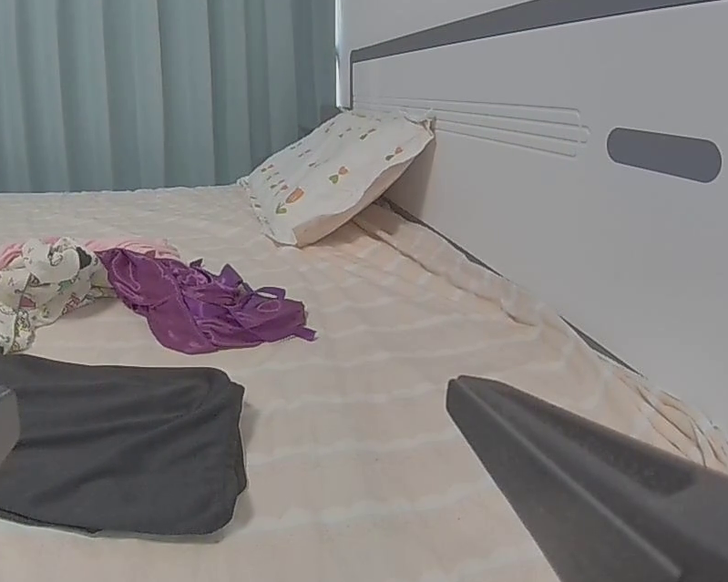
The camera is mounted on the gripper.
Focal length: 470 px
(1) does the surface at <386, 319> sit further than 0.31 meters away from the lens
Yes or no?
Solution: yes
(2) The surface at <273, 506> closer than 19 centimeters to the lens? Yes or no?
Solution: no
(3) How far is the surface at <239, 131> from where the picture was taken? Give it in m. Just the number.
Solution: 1.808
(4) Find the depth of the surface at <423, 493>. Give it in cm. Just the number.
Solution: 42.9
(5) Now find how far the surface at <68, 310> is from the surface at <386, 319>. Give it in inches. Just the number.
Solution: 19.3
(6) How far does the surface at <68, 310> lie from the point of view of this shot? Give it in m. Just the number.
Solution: 0.651
